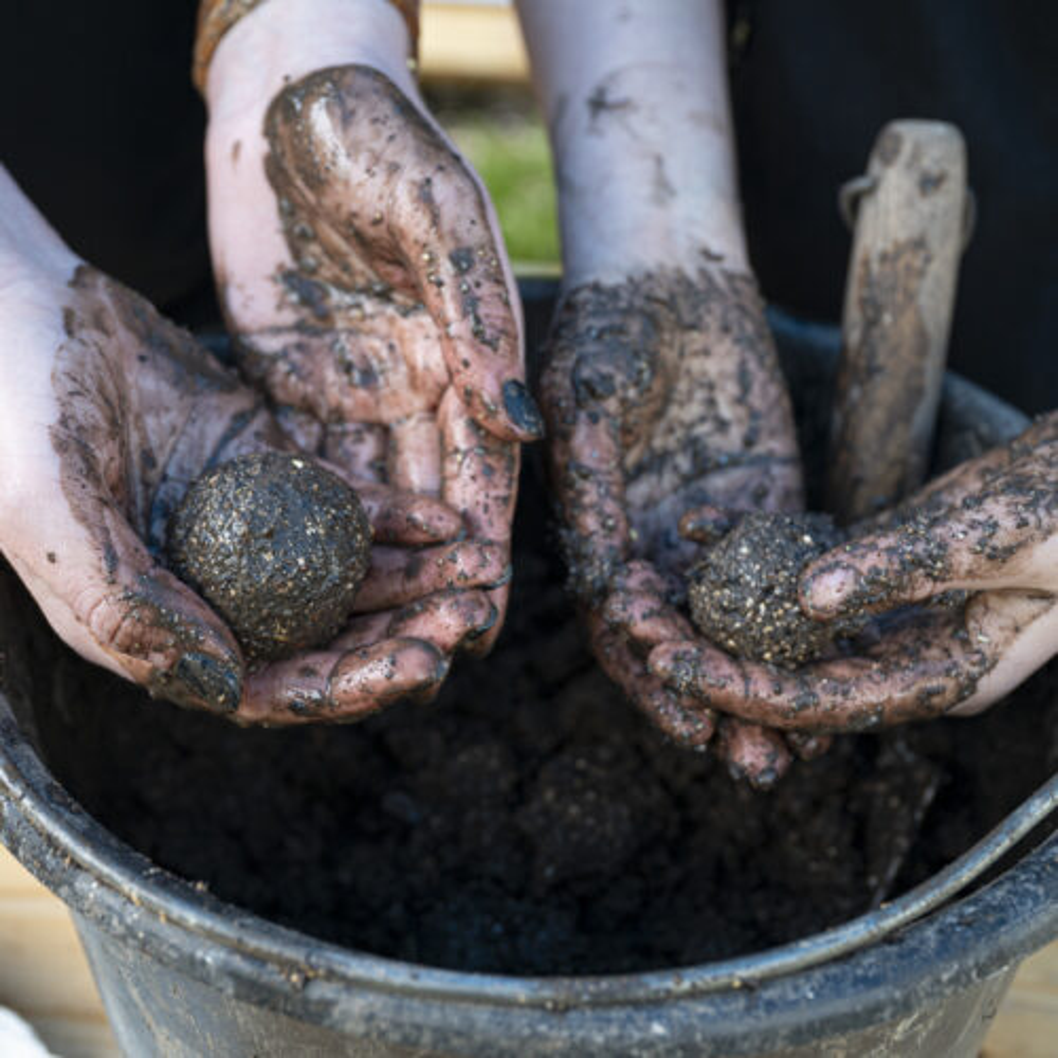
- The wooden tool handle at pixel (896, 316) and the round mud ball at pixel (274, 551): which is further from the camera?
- the wooden tool handle
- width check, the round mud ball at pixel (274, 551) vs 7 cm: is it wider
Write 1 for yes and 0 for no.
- 0
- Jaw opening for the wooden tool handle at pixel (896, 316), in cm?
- about 3.3 cm
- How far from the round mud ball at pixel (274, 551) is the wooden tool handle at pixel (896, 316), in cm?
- about 21.1 cm
